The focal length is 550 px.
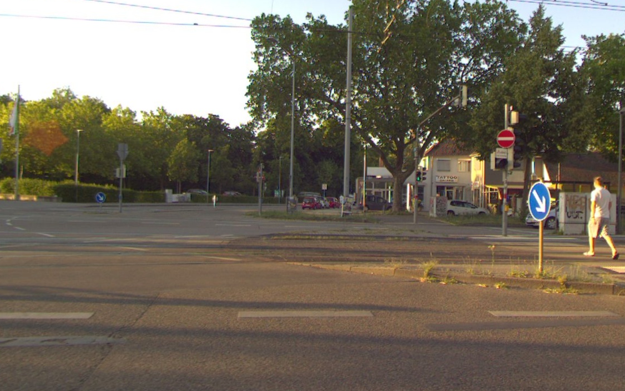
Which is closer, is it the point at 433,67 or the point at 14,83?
the point at 433,67

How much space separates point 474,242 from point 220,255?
681 cm

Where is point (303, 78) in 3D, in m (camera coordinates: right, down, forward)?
(-0.58, -7.53, 36.32)

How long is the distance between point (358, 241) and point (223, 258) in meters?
4.32

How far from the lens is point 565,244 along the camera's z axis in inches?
547

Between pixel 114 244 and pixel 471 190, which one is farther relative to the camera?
pixel 471 190

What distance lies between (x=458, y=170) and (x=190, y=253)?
6053 centimetres

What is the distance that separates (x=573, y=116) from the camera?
96.9 feet

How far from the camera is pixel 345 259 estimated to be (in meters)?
9.92

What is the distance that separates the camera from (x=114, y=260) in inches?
364

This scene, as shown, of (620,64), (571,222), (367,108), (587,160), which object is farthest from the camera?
(587,160)

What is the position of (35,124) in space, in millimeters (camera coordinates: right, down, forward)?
(-31655, -7906, 63837)

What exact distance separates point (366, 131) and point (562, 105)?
1476 centimetres

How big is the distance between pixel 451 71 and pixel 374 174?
26885mm

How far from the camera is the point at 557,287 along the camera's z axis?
7882 mm

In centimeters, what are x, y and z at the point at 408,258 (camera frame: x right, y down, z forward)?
(177, 112, 1004)

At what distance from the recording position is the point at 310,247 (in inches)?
464

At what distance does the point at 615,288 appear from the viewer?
25.8 ft

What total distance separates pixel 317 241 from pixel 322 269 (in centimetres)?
408

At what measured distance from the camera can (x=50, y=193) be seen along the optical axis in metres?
49.6

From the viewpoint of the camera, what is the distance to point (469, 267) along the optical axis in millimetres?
8745

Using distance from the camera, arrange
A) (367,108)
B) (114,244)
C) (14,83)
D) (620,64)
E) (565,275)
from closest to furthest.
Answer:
(565,275) → (114,244) → (367,108) → (620,64) → (14,83)

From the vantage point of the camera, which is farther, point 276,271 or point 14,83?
point 14,83
